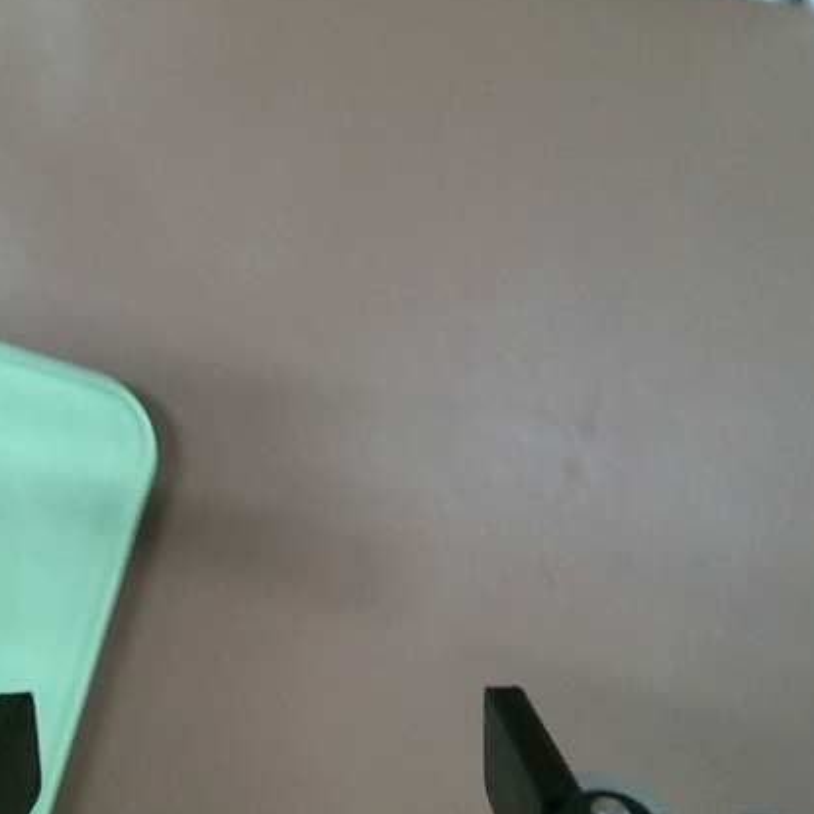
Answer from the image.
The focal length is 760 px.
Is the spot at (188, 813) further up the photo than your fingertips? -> no
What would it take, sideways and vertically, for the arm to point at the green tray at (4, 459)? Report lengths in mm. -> left by 131 millimeters; up by 23 millimeters
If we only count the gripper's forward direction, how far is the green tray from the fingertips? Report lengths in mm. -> 196 millimeters
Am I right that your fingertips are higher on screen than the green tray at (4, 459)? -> no
